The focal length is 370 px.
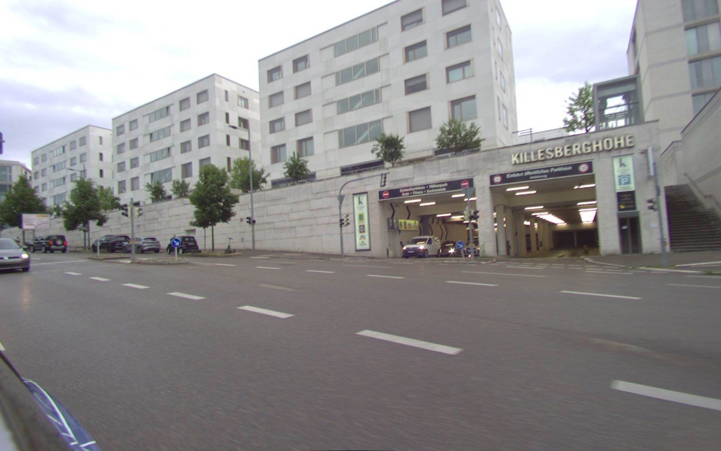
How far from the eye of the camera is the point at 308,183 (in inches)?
1311

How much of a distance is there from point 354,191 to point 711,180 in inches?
921

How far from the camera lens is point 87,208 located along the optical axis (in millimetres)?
41289

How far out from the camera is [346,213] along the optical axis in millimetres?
31109

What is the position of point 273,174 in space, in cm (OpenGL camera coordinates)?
(-925, 541, -4231)

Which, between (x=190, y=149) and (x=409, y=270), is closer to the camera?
(x=409, y=270)

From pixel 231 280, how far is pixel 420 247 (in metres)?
19.3

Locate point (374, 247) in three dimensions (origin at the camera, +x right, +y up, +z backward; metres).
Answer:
(1.57, -1.75, -29.62)

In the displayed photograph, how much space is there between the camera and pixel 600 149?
21836 mm

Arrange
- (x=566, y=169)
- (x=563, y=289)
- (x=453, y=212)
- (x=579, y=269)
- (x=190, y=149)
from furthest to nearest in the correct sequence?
(x=190, y=149) → (x=453, y=212) → (x=566, y=169) → (x=579, y=269) → (x=563, y=289)

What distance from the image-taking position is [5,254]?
16.2 metres

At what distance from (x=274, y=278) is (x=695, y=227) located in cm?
2402

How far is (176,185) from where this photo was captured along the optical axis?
147 feet

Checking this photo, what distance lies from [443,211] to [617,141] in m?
15.9

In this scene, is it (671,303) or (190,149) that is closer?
(671,303)

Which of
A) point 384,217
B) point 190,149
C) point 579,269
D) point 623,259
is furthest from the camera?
point 190,149

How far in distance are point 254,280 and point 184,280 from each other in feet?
7.14

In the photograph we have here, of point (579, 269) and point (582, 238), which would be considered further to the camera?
point (582, 238)

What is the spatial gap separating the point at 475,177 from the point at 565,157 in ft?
17.9

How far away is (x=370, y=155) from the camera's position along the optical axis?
35616 millimetres

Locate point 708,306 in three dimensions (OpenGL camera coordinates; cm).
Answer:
(611, -138, -647)

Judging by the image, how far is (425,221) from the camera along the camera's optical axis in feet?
124

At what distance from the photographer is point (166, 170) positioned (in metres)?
53.3
